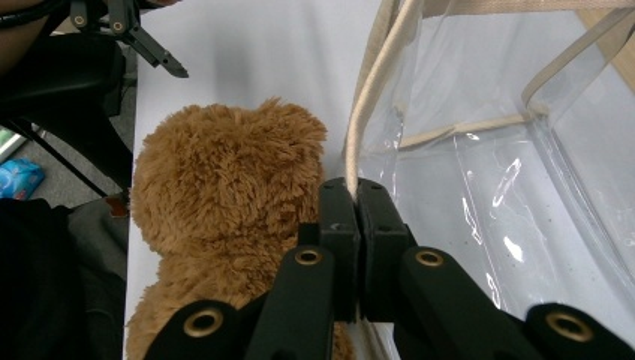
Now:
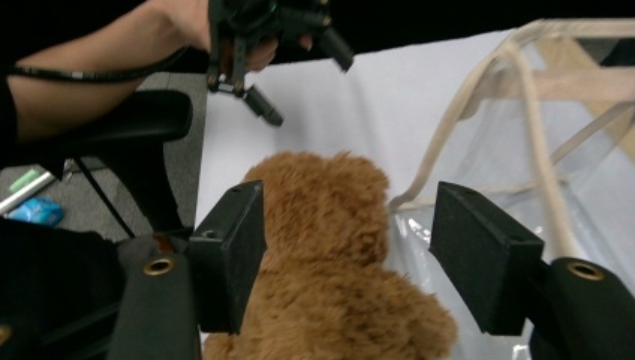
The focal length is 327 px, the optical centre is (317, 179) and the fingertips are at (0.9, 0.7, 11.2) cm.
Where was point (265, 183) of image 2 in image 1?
[161, 150]
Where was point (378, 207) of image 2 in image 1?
[304, 166]
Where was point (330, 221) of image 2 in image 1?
[236, 191]
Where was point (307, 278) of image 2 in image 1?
[209, 261]
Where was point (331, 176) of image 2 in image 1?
[242, 133]
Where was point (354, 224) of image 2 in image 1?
[269, 191]
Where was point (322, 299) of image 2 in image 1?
[222, 287]
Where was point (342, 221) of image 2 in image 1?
[252, 189]
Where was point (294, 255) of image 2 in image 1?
[195, 235]
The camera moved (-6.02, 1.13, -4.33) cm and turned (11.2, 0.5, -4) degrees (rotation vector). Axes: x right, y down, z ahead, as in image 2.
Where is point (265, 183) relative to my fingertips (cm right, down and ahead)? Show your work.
Match in image 1: (161, 150)
Lens distortion: small
Without the rotation = (161, 150) rotated by (-11.2, -0.5, 4) degrees = (158, 203)
Shift in x = 158 - 265 = -107 px
Pixels from centre = 158 - 317 = -159 px
Depth = (focal length × move right - pixels from centre × move ahead) / shift = (327 × (-6.02) - (-159) × (-4.33)) / (-107) = (-1968.54 - 688.47) / (-107) = -2657.01 / (-107) = 24.8 cm
Right of the camera = (x - centre x) × depth / focal length = (265 - 317) × 24.8 / 327 = -3.9 cm
Down from the camera = (y - centre y) × depth / focal length = (183 - 179) × 24.8 / 327 = 0.3 cm
Offset = (right, down, depth) - fingertips = (-3.9, 0.3, 24.8) - (0.9, 0.7, 11.2) = (-4.8, -0.4, 13.6) cm
Is that point where the fingertips would close? no
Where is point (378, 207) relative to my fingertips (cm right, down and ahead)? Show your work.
Match in image 1: (304, 166)
Lens distortion: small
Without the rotation = (304, 166) rotated by (-11.2, -0.5, 4) degrees = (300, 229)
Shift in x = 300 - 378 = -78 px
Pixels from centre = 300 - 317 = -17 px
Depth = (focal length × move right - pixels from centre × move ahead) / shift = (327 × (-6.02) - (-17) × (-4.33)) / (-78) = (-1968.54 - 73.61) / (-78) = -2042.15 / (-78) = 26.2 cm
Right of the camera = (x - centre x) × depth / focal length = (378 - 317) × 26.2 / 327 = 4.9 cm
Down from the camera = (y - centre y) × depth / focal length = (207 - 179) × 26.2 / 327 = 2.2 cm
Offset = (right, down, depth) - fingertips = (4.9, 2.2, 26.2) - (0.9, 0.7, 11.2) = (4.0, 1.5, 15.0) cm
Is that point where the fingertips would close? no
